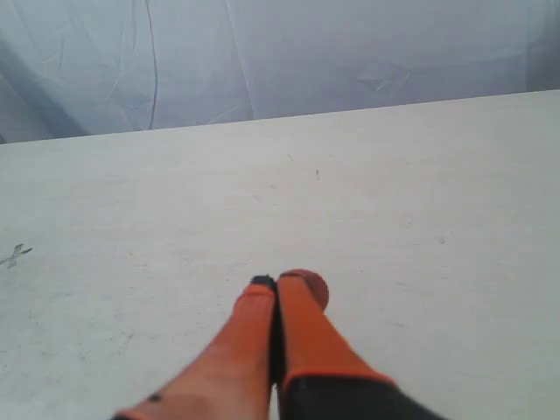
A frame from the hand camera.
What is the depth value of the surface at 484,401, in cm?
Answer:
26.3 centimeters
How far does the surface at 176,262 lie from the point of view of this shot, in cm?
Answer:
42.6 centimeters
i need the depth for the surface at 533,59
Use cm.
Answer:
70.8 centimeters
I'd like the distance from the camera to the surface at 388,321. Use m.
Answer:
0.323 meters
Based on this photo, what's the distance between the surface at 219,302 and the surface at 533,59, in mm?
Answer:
652 millimeters
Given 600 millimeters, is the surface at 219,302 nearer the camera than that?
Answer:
yes
